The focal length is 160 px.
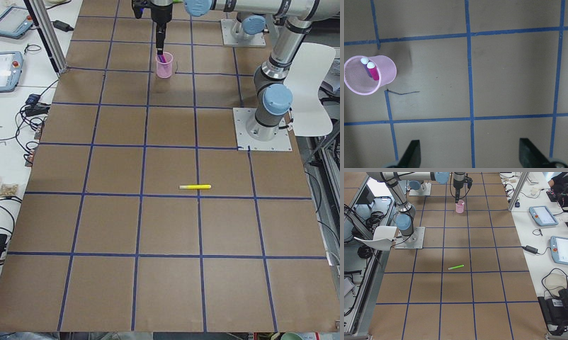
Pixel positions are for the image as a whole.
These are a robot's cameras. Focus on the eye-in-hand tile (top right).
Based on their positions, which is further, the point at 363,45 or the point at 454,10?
the point at 363,45

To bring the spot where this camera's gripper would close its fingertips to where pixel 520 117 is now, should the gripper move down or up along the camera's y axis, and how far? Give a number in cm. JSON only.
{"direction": "down", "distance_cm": 3.9}

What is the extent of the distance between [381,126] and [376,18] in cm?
31.5

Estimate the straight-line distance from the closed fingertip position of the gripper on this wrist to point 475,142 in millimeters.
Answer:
366

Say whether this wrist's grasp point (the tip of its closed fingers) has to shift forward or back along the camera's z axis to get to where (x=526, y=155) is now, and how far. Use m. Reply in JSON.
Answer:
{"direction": "back", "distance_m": 0.031}

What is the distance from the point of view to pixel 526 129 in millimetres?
483

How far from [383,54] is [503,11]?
33.9 centimetres

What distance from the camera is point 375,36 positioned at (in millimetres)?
441

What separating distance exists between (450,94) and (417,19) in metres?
0.22

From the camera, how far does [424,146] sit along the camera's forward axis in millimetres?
513

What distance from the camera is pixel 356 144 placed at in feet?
1.72

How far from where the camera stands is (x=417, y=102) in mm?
479

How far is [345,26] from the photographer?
0.44 meters

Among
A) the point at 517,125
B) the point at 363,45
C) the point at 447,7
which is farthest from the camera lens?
the point at 517,125

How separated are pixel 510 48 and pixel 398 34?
0.987 ft

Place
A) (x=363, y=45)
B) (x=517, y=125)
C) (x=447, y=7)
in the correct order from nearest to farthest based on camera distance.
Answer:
(x=447, y=7) → (x=363, y=45) → (x=517, y=125)

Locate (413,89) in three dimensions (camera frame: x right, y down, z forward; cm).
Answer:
(-12.4, 1.6, 47.0)

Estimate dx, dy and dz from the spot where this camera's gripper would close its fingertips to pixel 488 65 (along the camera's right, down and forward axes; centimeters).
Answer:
(7.7, -10.9, 28.4)

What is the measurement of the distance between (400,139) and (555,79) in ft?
1.61

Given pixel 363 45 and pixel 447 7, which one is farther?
pixel 363 45

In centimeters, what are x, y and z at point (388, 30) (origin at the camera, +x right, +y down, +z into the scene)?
(-18.2, -14.3, 43.5)

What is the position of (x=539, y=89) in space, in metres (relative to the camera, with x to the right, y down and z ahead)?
(0.232, 0.015, 0.454)

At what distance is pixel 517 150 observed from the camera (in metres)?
0.50

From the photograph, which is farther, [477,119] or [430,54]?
[477,119]

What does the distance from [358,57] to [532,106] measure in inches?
18.21

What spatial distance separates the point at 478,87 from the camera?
0.46m

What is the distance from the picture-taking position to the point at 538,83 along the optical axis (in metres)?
0.45
